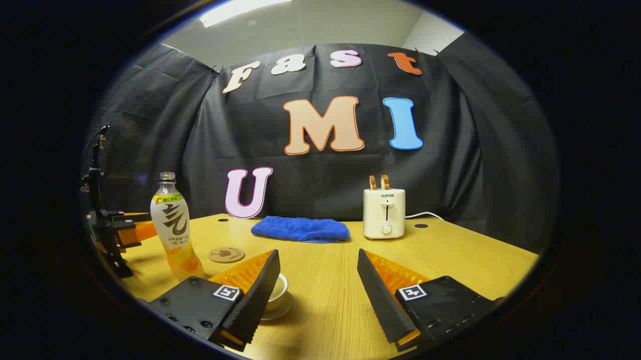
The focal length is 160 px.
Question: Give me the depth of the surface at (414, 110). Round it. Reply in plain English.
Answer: I'd estimate 0.64 m.

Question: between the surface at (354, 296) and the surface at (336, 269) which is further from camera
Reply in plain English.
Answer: I think the surface at (336, 269).

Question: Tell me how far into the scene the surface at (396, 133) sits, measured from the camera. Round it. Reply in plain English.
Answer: 0.67 m or so.

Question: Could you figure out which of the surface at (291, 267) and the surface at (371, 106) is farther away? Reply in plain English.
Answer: the surface at (371, 106)

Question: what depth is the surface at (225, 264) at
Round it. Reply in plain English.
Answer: The camera is 0.27 m from the surface at (225, 264).

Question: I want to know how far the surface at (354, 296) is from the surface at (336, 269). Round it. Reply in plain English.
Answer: It comes to 0.10 m.

